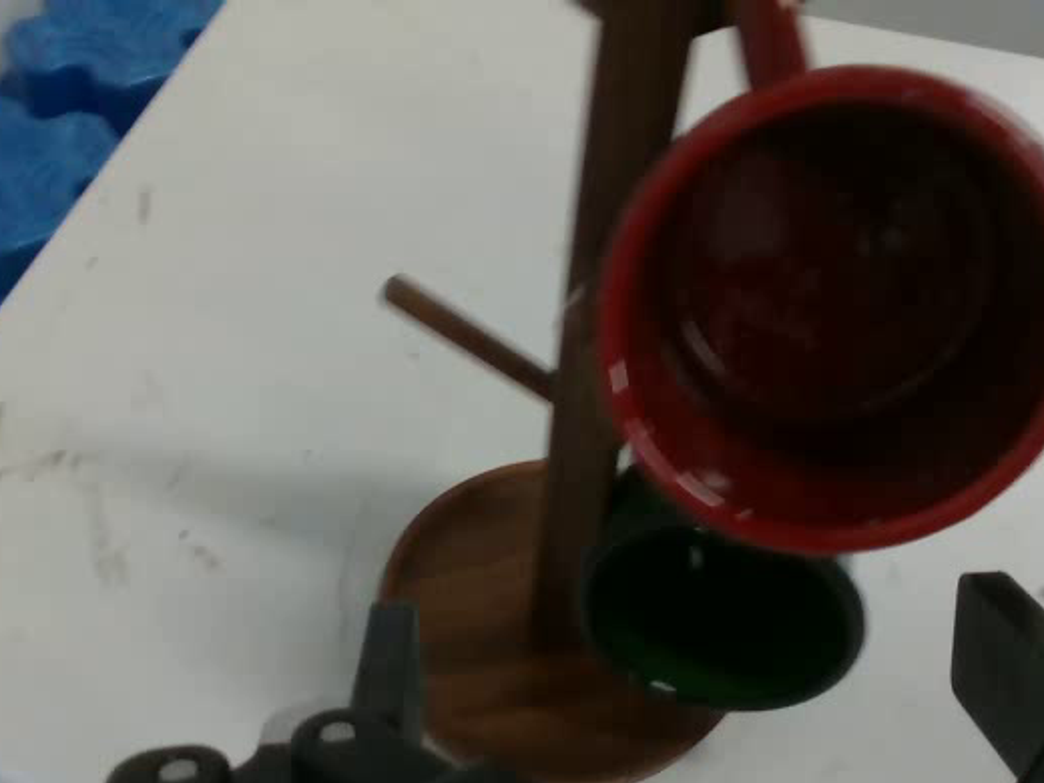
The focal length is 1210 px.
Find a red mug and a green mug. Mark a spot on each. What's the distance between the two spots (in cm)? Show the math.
Red mug: at (846, 302), depth ≈ 31.7 cm
Green mug: at (715, 613), depth ≈ 41.5 cm
Offset across the image ≈ 9.3 cm
Depth offset = 41.5 − 31.7 = 9.8 cm
Distance = √(offset across the image² + depth offset²) = √(9.3² + 9.8²) = 13.5 cm
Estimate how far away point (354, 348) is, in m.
0.57
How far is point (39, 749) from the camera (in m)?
0.45
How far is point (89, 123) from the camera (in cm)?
70.4
